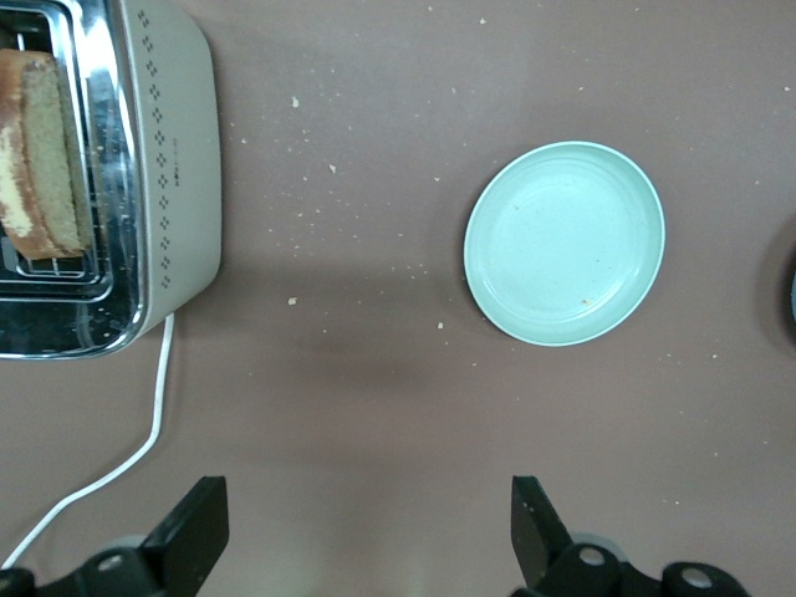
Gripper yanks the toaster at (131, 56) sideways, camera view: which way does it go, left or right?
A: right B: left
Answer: A
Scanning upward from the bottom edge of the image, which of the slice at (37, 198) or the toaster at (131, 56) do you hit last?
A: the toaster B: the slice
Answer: A
